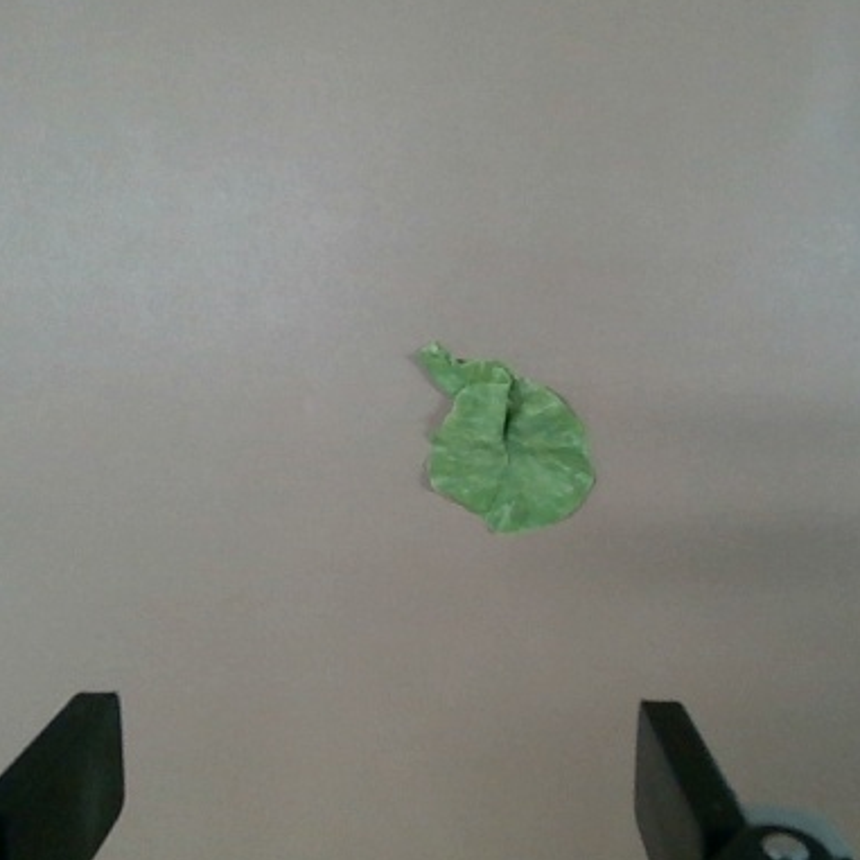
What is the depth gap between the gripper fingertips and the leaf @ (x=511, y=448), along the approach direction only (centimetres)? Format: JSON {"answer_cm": 44.5}
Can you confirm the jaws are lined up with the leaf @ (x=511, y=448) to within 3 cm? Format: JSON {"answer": false}
